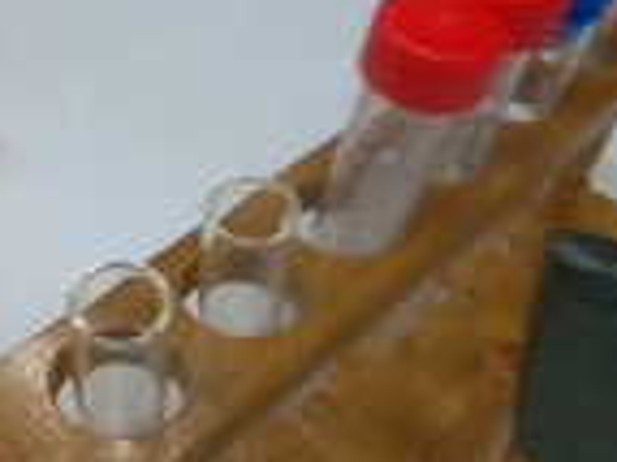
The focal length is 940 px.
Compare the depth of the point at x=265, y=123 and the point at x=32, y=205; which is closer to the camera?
point at x=32, y=205

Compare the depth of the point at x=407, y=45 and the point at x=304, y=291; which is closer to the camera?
point at x=407, y=45

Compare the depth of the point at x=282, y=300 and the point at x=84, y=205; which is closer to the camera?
point at x=282, y=300

